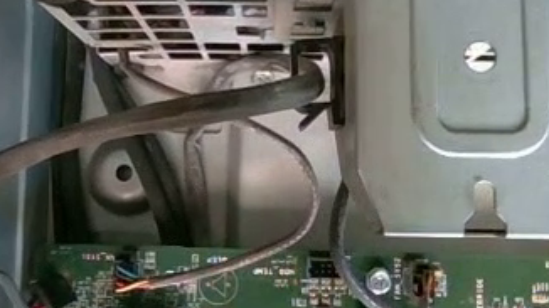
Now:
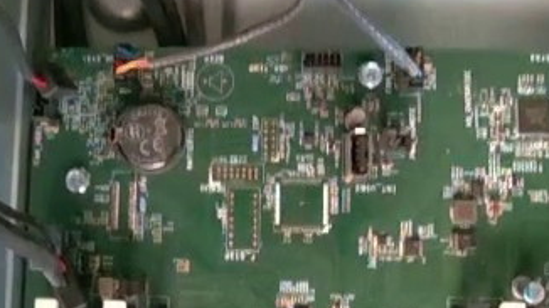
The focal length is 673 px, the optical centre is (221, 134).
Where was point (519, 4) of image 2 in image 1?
hidden
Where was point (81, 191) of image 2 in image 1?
out of view
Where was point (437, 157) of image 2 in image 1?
out of view
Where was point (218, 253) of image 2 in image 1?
out of view
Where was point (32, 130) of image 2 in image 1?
out of view
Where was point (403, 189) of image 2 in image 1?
out of view
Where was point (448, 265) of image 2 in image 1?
out of view
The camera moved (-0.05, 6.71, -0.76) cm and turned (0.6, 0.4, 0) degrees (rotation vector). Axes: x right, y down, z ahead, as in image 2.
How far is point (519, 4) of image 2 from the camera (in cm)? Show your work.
Same point in image 1: hidden, so can't triangulate
Depth by eye ~ 23.0 cm
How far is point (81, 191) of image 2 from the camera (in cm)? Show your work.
Same point in image 1: out of view, so can't triangulate
Depth by eye ~ 21.7 cm
